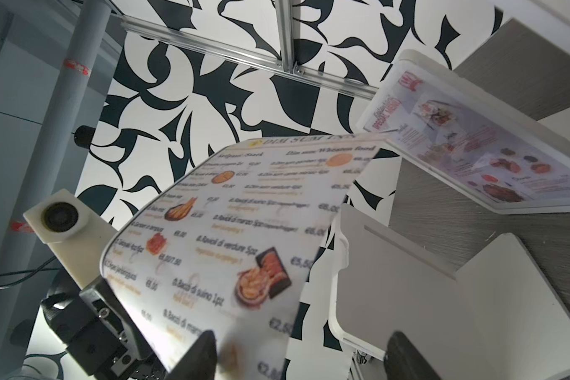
* **lateral correction for the empty menu holder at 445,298:** right
* **the empty menu holder ahead of fingertips along the tool axis (mm):** 184
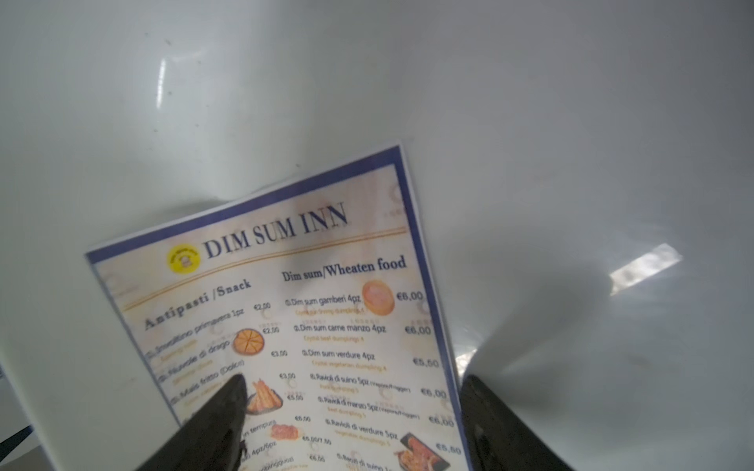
* **lateral correction for the DIM SUM INN sheet at 310,310:** left
* **the DIM SUM INN sheet at 310,310 ahead of fingertips along the tool axis (mm):** 23
